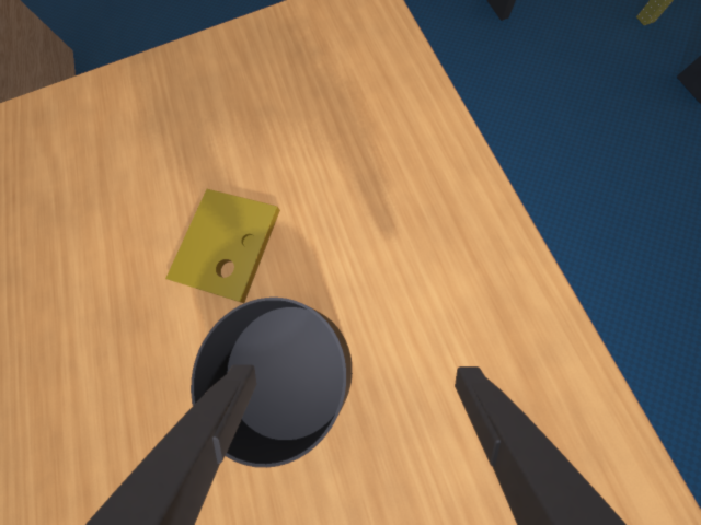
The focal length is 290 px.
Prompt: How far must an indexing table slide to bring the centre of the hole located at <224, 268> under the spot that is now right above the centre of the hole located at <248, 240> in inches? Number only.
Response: 1.1

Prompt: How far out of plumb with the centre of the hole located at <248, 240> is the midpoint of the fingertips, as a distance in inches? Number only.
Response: 4.9

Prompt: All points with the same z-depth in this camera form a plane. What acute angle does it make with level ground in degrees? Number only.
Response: 16

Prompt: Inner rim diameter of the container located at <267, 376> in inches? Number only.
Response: 3.4

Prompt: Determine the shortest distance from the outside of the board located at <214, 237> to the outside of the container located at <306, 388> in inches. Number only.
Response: 0.6

